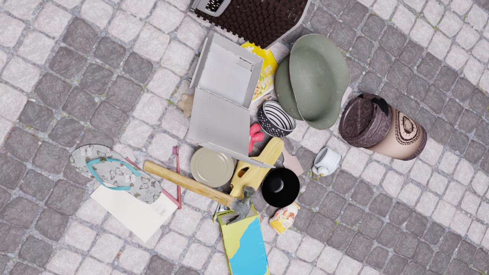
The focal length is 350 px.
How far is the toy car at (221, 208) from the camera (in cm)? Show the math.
Endpoints: (225, 191), (213, 222)
Physical size ≈ 10.1 cm
Apparent size = sqrt((225 - 213)^2 + (222 - 191)^2) = 33 px
Depth = focal length * physical size / apparent size = 350 * 10.1 / 33 = 107.1 cm
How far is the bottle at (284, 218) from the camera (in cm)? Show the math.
Endpoints: (273, 229), (297, 204)
Physical size ≈ 10.9 cm
Apparent size = sqrt((297 - 273)^2 + (229 - 204)^2) = 35 px
Depth = focal length * physical size / apparent size = 350 * 10.9 / 35 = 109.0 cm
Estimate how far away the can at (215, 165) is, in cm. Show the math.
Endpoints: (190, 160), (232, 175)
Physical size ≈ 12.9 cm
Apparent size = sqrt((232 - 190)^2 + (175 - 160)^2) = 45 px
Depth = focal length * physical size / apparent size = 350 * 12.9 / 45 = 100.3 cm
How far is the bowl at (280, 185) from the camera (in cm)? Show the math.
Endpoints: (279, 167), (279, 208)
Physical size ≈ 12.7 cm
Apparent size = 208 - 167 = 41 px
Depth = focal length * physical size / apparent size = 350 * 12.7 / 41 = 108.4 cm
